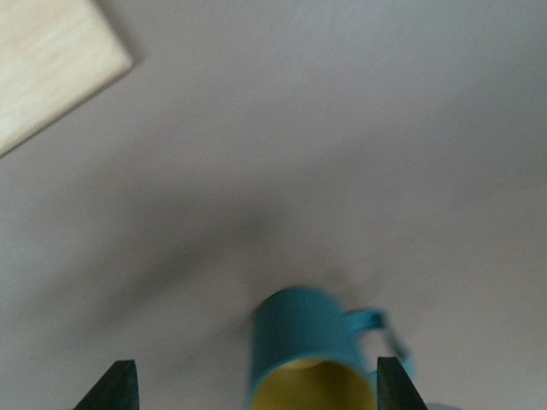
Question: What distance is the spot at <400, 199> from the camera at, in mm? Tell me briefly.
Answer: The spot at <400, 199> has a depth from the camera of 296 mm.

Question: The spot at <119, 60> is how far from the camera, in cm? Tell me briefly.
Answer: Seen from the camera, the spot at <119, 60> lies at a depth of 25.6 cm.

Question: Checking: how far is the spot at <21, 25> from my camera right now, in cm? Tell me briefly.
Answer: The estimated depth of the spot at <21, 25> from the camera is 24.8 cm.

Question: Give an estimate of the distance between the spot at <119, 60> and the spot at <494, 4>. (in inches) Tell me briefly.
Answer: The 3D distance between the spot at <119, 60> and the spot at <494, 4> comes to 9.6 in.

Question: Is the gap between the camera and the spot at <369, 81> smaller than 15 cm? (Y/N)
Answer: N

